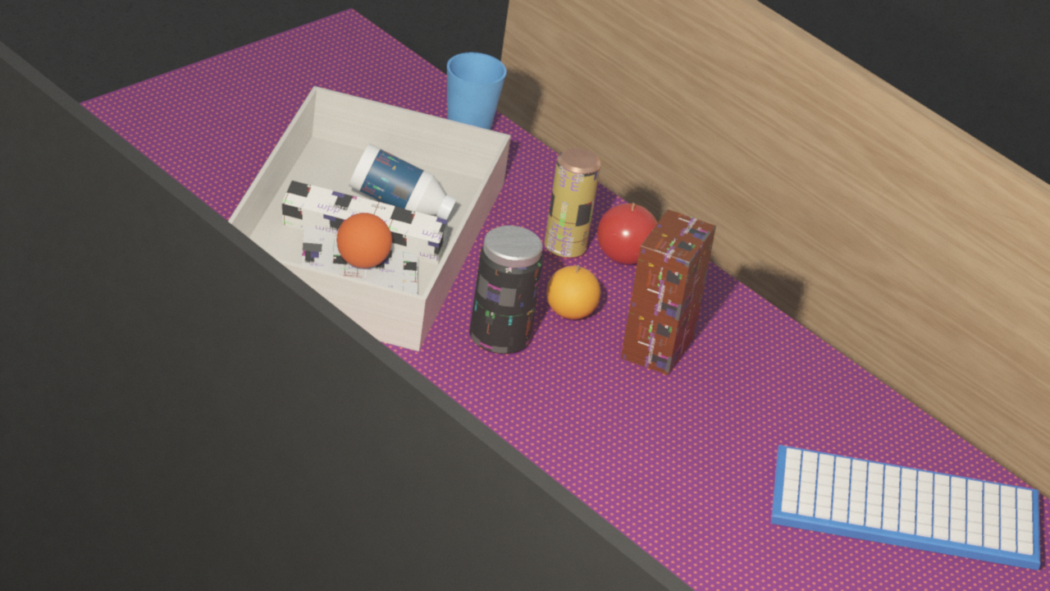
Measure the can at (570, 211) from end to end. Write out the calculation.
Actual size ≈ 13.9 cm
Opposite edges: (563, 257), (580, 149)
Apparent size = sqrt((580 - 563)^2 + (257 - 149)^2) = 109 px
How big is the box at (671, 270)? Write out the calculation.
Actual size ≈ 18.8 cm
Opposite edges: (652, 369), (682, 214)
Apparent size = sqrt((682 - 652)^2 + (369 - 214)^2) = 158 px
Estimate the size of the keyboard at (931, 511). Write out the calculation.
Actual size ≈ 30.0 cm
Opposite edges: (775, 484), (1038, 530)
Apparent size = sqrt((1038 - 775)^2 + (530 - 484)^2) = 267 px
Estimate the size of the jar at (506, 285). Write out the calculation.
Actual size ≈ 15.2 cm
Opposite edges: (496, 353), (516, 226)
Apparent size = sqrt((516 - 496)^2 + (353 - 226)^2) = 129 px
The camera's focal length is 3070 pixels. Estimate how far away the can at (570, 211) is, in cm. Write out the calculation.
Distance from the camera = focal length * actual size / apparent size = 3070 * 13.9 / 109 = 391.5 cm
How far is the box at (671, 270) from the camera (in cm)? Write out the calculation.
Distance from the camera = focal length * actual size / apparent size = 3070 * 18.8 / 158 = 365.3 cm
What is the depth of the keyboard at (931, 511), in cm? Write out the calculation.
Distance from the camera = focal length * actual size / apparent size = 3070 * 30.0 / 267 = 344.9 cm
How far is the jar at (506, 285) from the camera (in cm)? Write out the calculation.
Distance from the camera = focal length * actual size / apparent size = 3070 * 15.2 / 129 = 361.7 cm
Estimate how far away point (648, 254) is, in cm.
354.5
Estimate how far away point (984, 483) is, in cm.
350.4
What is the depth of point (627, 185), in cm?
440.2
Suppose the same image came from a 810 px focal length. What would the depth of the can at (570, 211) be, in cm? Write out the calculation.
Distance from the camera = focal length * actual size / apparent size = 810 * 13.9 / 109 = 103.3 cm
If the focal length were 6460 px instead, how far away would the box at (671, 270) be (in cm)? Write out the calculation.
Distance from the camera = focal length * actual size / apparent size = 6460 * 18.8 / 158 = 768.7 cm
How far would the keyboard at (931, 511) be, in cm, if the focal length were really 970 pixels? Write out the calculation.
Distance from the camera = focal length * actual size / apparent size = 970 * 30.0 / 267 = 109.0 cm
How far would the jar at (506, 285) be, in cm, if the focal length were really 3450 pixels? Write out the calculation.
Distance from the camera = focal length * actual size / apparent size = 3450 * 15.2 / 129 = 406.5 cm
